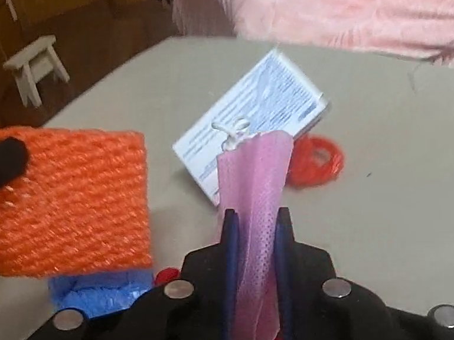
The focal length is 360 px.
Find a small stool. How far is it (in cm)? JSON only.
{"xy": [38, 67], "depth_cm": 160.4}
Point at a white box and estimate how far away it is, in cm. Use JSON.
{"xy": [250, 120], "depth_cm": 24.3}
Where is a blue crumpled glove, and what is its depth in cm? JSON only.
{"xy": [96, 292], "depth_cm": 18.1}
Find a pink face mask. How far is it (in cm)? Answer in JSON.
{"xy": [257, 190], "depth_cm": 11.6}
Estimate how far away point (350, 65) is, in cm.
40.9
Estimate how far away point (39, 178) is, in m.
0.138
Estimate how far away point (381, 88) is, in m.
0.362
